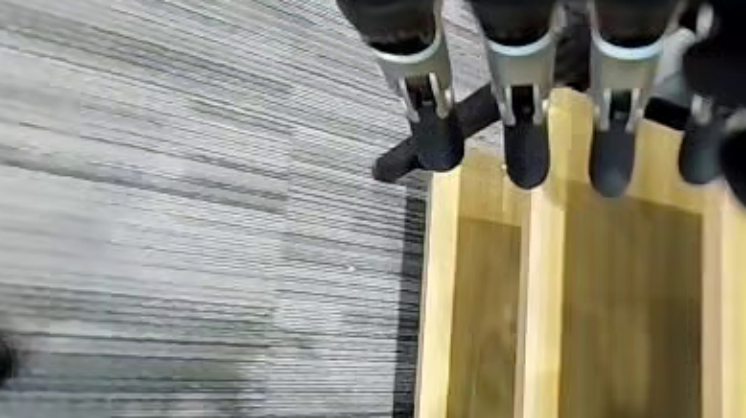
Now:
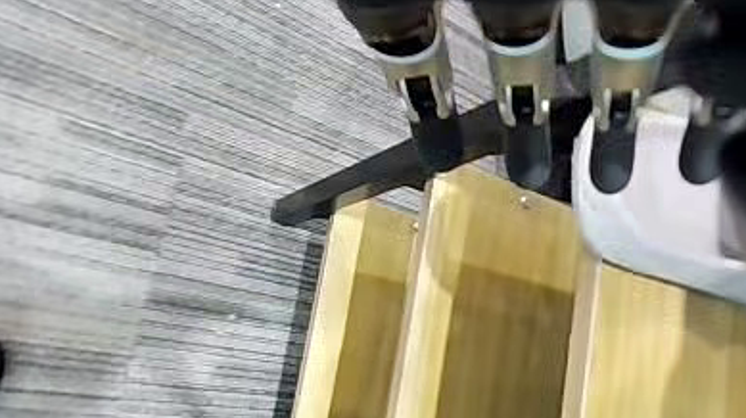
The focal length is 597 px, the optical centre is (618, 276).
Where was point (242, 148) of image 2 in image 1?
[340, 114]
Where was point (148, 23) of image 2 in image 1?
[249, 5]
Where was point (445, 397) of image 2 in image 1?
[565, 306]
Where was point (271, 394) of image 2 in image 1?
[392, 337]
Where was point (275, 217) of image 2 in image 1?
[376, 176]
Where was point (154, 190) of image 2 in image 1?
[273, 158]
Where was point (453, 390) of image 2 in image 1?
[571, 299]
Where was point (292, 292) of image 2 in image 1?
[398, 244]
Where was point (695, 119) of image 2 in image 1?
on the gripper
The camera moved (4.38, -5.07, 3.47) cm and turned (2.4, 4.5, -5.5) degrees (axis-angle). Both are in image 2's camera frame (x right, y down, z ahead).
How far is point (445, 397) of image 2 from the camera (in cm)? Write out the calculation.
Same point in image 1: (565, 306)
Lens distortion: small
With the camera's turn undone = (565, 306) rotated by (-2.4, -4.5, 5.5) degrees = (513, 324)
Disparity in y = 324 - 397 = -73 px
Pixels from centre = 324 - 276 = 48 px
Depth = (focal length * move down - pixels from centre * move ahead) / disparity = (597 * (-5.07) - 48 * 3.47) / (-73) = (-3026.79 - 166.56) / (-73) = -3193.35 / (-73) = 43.7 cm
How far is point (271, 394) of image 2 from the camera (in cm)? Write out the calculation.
Same point in image 1: (392, 337)
Lens distortion: small
With the camera's turn undone = (392, 337) rotated by (-2.4, -4.5, 5.5) degrees = (329, 340)
Disparity in x = 329 - 271 = 58 px
Pixels from centre = 329 - 618 = -289 px
Depth = (focal length * move right - pixels from centre * move ahead) / disparity = (597 * 4.38 - (-289) * 3.47) / 58 = (2614.86 - (-1002.83)) / 58 = 3617.69 / 58 = 62.4 cm
